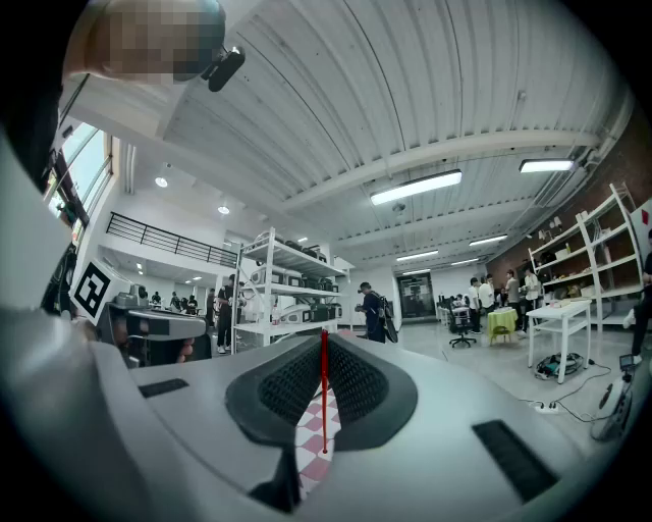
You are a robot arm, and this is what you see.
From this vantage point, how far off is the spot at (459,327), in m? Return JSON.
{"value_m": 2.81}
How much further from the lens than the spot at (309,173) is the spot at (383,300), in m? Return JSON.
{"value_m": 0.76}
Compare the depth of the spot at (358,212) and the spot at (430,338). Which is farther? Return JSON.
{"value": "spot at (430,338)"}
